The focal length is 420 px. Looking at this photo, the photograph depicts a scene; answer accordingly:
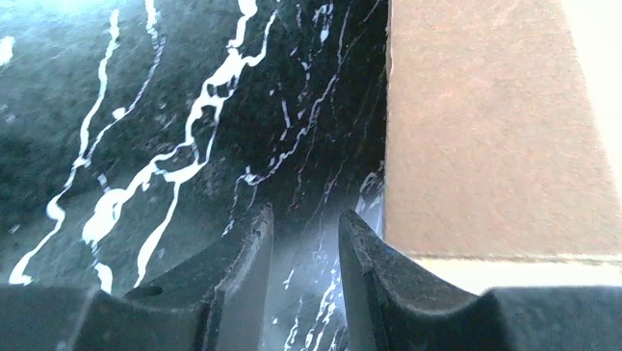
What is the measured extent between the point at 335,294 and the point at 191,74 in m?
0.271

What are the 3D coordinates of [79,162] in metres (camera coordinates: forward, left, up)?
(0.132, 0.074, 0.004)

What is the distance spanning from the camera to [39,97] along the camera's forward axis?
11.5cm

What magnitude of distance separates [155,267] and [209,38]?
0.322 feet

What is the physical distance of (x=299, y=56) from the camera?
199 millimetres

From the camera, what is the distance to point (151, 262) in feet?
0.576

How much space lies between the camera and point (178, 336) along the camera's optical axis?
4.8 cm

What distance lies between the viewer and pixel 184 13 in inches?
5.50

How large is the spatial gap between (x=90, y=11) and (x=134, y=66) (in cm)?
2.2

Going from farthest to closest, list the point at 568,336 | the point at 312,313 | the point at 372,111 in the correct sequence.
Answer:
the point at 312,313 > the point at 372,111 > the point at 568,336

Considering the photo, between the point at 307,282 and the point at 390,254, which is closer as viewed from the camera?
the point at 390,254

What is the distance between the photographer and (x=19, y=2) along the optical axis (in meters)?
0.102

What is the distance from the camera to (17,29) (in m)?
0.104

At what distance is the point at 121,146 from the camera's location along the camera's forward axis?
0.466ft

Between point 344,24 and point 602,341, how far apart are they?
8.20 inches

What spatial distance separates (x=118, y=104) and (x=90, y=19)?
2.8 centimetres

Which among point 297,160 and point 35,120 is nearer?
point 35,120

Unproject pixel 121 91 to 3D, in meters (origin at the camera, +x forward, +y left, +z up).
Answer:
(0.133, 0.061, 0.027)

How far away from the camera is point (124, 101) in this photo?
0.445 ft

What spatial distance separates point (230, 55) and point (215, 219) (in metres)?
0.078

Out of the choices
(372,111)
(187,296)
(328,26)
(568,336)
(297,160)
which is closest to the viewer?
(568,336)

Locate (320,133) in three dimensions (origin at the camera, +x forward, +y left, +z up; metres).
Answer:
(0.242, -0.005, 0.025)

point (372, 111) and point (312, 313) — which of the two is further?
point (312, 313)
